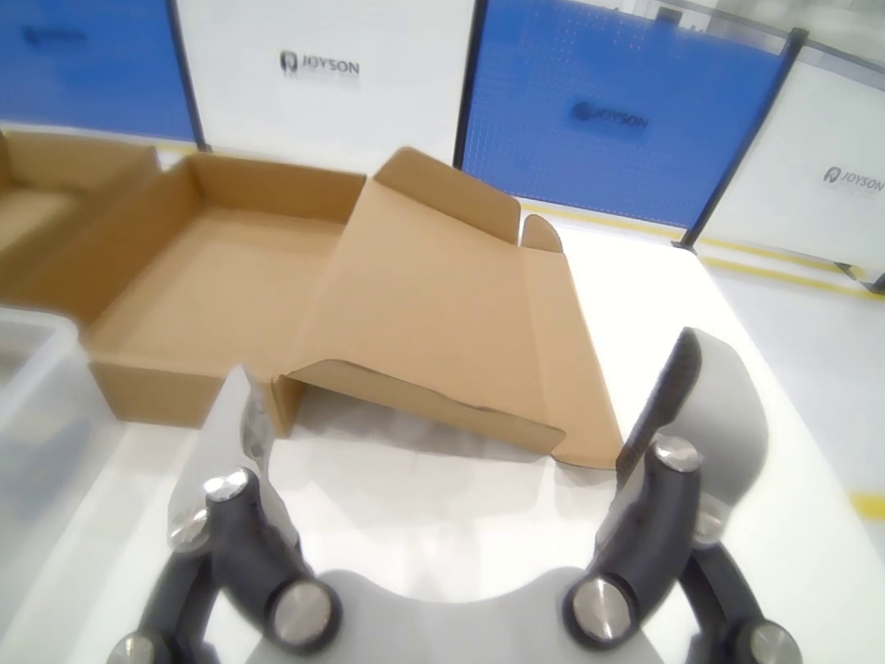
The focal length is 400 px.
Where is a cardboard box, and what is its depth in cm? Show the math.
Location: (401, 287)
Endpoints: (46, 262), (581, 316)
Size in the image = √((581 - 46)² + (316 - 262)²) = 538 px
True size ≈ 48.9 cm
Distance = focal length · true size / size in the image = 400 · 48.9 / 538 = 36.4 cm
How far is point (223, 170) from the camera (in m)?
0.47
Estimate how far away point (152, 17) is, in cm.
180.9
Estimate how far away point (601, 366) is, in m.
0.40
